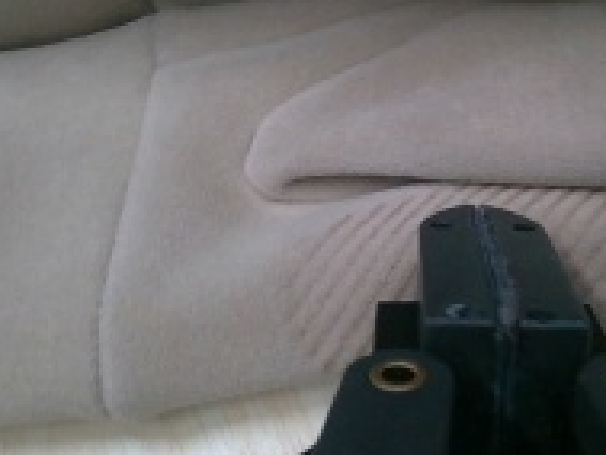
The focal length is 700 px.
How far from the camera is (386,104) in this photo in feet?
0.37

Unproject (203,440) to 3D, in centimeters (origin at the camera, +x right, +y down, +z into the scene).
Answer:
(-1.4, 3.0, 10.4)

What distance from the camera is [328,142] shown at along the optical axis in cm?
11.0

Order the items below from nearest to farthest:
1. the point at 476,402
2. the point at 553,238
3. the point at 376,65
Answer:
the point at 476,402
the point at 553,238
the point at 376,65

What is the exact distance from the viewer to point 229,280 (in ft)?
0.34

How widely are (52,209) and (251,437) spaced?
0.05 metres

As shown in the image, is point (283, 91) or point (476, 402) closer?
point (476, 402)

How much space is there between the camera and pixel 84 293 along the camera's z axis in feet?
0.36

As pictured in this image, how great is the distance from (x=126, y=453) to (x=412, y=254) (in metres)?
0.05

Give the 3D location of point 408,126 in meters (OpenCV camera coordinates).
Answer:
(0.017, -0.016, 0.107)

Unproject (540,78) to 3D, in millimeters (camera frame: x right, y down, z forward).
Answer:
(38, -24, 107)

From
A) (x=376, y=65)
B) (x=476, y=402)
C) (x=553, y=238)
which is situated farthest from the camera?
(x=376, y=65)

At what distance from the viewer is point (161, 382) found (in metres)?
0.10

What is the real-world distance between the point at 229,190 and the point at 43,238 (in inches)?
1.19

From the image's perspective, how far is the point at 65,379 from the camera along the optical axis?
105 mm

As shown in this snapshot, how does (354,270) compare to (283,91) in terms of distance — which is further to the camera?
(283,91)

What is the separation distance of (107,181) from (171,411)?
4.1cm

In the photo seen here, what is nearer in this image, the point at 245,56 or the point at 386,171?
the point at 386,171

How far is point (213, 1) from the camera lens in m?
0.15

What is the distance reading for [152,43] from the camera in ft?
0.48

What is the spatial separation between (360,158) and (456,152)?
1.5 cm

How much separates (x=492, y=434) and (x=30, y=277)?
7.5cm

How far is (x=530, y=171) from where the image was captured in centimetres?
9.9
